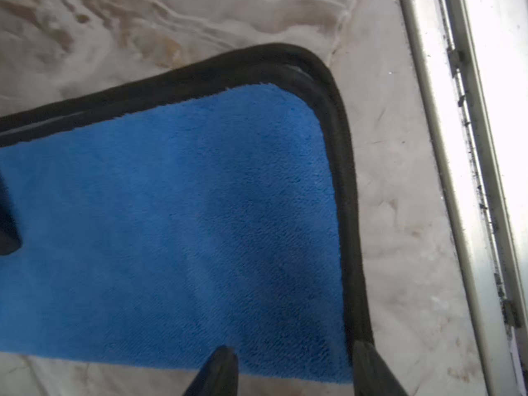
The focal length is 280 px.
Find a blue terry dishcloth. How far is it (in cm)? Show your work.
Location: (175, 208)
Edges: (128, 114), (149, 366)
Size in the image = sqrt((149 - 128)^2 + (366 - 114)^2) = 253 px
True size ≈ 14.3 cm
Distance = focal length * true size / size in the image = 280 * 14.3 / 253 = 15.8 cm
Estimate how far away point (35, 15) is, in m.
0.155
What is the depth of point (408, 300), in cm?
13.5
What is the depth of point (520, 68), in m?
0.110
